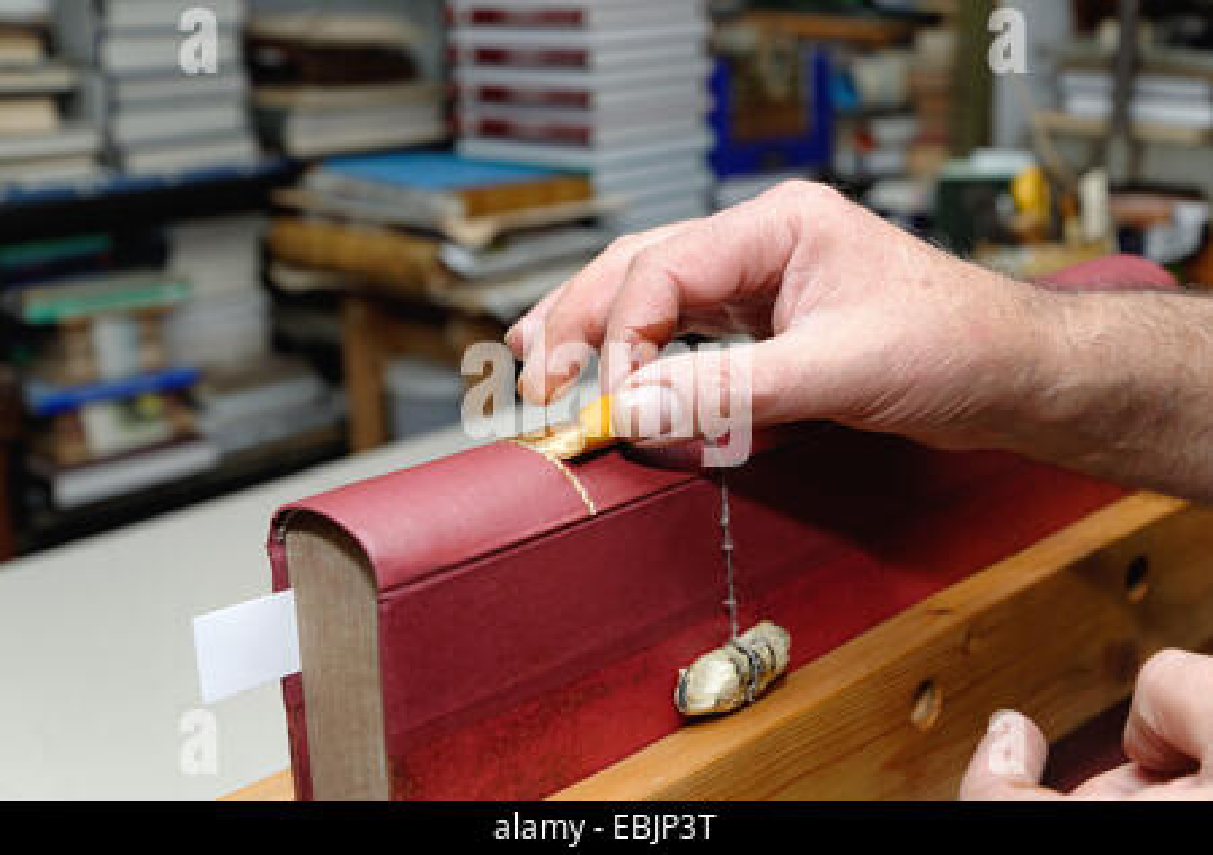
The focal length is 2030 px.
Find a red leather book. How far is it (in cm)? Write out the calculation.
Position in the image: (602, 597)
Edge pixels: (287, 686), (1120, 492)
Apparent span = sqrt((1120 - 287)^2 + (686 - 492)^2) = 855 px
True span ≈ 26.6 cm
Depth = focal length * true span / apparent span = 2030 * 26.6 / 855 = 63.2 cm
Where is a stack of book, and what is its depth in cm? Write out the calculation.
Position in the image: (438, 230)
Edge pixels: (273, 225), (607, 233)
Apparent span = sqrt((607 - 273)^2 + (233 - 225)^2) = 334 px
True span ≈ 27.3 cm
Depth = focal length * true span / apparent span = 2030 * 27.3 / 334 = 165.9 cm
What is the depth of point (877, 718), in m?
0.708
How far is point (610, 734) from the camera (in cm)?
65.2
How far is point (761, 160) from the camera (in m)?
1.944
